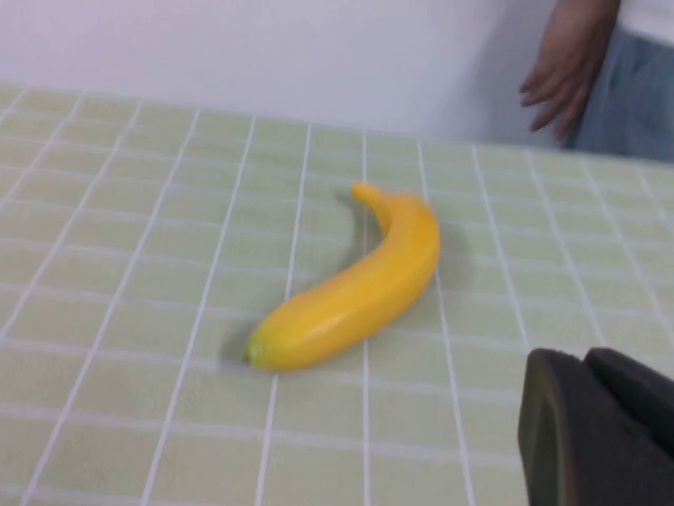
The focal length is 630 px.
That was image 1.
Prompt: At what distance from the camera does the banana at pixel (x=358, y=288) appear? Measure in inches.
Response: 13.8

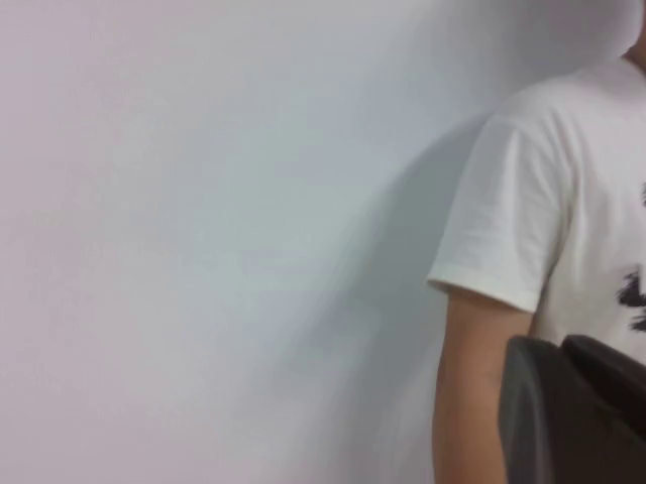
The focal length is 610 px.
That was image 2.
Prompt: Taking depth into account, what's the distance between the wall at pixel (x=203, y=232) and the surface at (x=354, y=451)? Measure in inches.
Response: 9.7

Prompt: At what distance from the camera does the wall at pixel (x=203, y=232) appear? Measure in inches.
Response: 20.1

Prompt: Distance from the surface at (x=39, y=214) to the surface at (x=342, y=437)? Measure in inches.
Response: 12.7

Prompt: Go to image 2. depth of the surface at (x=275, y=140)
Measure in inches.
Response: 20.7

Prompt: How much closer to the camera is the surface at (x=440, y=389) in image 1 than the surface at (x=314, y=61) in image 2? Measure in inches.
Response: 7.8

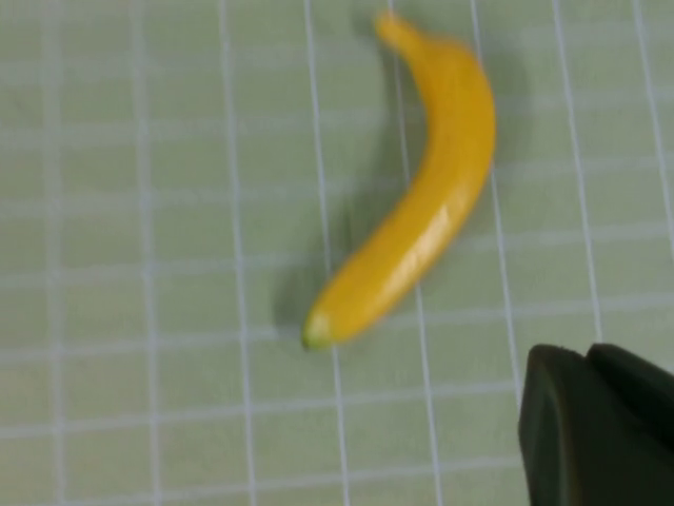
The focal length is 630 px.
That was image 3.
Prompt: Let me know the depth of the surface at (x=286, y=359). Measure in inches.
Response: 12.5

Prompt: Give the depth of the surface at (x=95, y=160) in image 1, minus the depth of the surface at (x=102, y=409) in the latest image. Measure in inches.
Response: 7.3

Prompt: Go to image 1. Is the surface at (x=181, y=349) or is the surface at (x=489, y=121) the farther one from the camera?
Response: surface at (x=489, y=121)

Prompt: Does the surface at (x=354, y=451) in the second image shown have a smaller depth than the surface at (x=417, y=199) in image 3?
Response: no

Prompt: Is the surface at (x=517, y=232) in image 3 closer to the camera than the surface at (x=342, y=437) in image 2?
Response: yes

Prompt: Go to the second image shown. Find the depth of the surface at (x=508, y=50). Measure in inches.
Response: 23.7

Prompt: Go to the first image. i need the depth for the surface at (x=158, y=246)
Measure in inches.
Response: 16.5

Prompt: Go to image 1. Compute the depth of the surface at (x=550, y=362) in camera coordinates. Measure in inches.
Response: 4.2

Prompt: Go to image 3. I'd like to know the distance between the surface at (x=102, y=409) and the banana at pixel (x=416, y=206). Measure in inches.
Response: 7.2

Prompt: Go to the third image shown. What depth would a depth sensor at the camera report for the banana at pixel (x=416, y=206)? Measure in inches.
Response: 11.7

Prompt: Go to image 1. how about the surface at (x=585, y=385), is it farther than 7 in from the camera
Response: no

